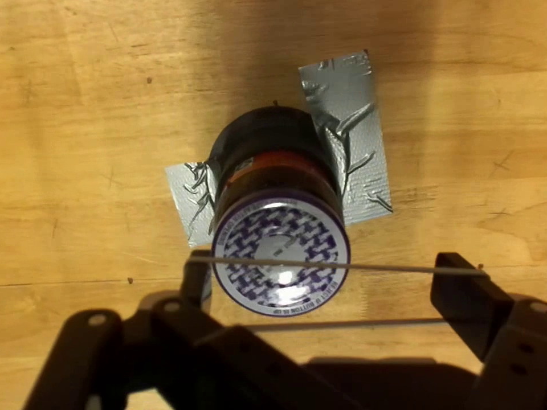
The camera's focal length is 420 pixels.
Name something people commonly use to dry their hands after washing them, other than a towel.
An air dryer
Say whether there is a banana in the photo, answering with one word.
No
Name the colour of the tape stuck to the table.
The tape is silver-grey.
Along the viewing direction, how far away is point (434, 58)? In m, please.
The camera is 0.30 m from point (434, 58).
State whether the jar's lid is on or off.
The lid is on the jar.
